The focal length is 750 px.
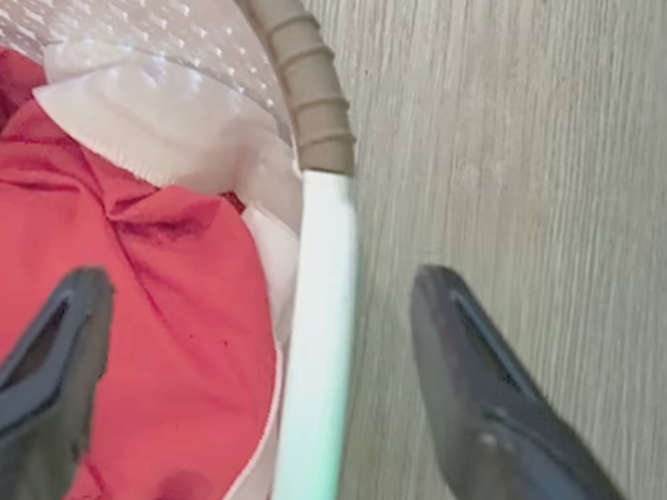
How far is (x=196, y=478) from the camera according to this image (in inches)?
8.65

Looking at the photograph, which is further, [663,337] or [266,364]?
[663,337]

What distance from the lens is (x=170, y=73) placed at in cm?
21.0

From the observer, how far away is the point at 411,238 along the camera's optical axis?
0.279 meters

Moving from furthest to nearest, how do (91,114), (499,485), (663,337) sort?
(663,337), (91,114), (499,485)

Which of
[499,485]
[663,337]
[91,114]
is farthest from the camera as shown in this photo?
[663,337]

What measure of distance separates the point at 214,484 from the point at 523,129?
0.521ft

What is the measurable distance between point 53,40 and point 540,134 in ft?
0.557

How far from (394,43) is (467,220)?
71mm

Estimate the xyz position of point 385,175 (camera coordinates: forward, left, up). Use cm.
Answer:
(28.2, -1.9, 2.8)

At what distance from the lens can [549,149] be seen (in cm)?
27.1

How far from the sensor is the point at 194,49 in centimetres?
19.9

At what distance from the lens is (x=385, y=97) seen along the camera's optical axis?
0.922 feet

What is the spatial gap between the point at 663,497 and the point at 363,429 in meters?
0.100

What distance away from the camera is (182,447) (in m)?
0.217

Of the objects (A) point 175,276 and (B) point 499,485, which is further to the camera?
(A) point 175,276

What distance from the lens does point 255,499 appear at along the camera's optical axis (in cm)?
21.8

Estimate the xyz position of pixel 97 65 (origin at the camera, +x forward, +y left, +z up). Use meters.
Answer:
(0.215, 0.071, 0.055)

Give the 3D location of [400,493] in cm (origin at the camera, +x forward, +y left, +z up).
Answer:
(28.2, -2.3, -8.6)

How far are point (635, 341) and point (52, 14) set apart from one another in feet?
0.711

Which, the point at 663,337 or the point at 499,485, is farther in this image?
the point at 663,337

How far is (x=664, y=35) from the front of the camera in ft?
0.866

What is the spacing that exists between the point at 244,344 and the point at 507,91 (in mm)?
133
